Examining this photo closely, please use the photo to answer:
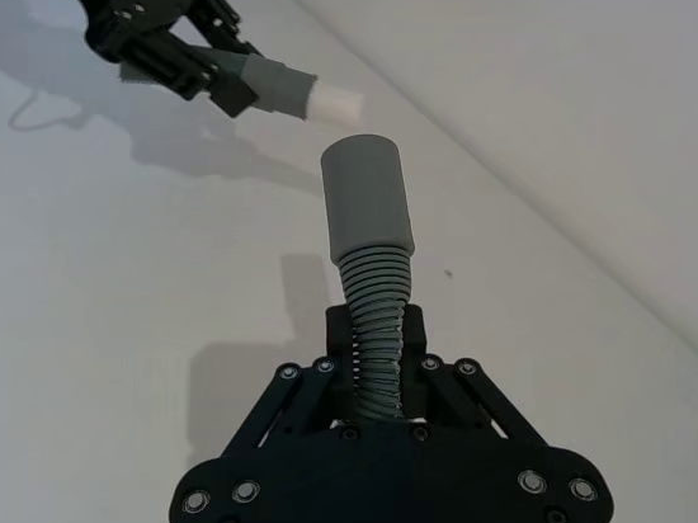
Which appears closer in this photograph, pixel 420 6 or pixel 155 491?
pixel 155 491

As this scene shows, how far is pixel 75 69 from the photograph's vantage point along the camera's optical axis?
37.2 cm

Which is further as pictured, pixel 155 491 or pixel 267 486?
pixel 155 491

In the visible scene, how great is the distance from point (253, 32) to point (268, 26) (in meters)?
0.023

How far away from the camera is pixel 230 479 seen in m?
0.105

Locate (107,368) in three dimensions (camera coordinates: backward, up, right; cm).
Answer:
(-24.6, -5.3, -11.9)

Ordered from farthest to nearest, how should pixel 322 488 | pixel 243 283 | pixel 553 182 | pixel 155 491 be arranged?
pixel 553 182, pixel 243 283, pixel 155 491, pixel 322 488

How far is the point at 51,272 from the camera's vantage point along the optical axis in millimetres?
269

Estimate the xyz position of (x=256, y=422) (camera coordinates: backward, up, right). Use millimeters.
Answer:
(-134, -43, -25)

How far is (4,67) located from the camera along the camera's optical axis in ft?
1.165

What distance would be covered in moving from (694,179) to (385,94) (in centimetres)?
26.1

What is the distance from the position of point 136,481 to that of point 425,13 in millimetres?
444

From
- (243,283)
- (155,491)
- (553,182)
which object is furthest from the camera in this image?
(553,182)

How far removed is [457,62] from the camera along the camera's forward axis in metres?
0.464

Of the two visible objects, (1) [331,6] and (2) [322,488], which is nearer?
(2) [322,488]

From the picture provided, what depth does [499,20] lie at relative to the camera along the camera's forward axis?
42.0cm

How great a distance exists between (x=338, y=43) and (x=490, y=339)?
1.113 ft

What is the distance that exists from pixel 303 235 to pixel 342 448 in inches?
8.78

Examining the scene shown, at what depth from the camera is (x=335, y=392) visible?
0.488 ft

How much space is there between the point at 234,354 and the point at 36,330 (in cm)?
9.8

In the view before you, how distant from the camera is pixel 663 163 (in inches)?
14.95

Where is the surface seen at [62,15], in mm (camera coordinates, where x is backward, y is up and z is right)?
(-407, 202, -236)

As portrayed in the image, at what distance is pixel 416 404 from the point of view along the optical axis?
0.488ft
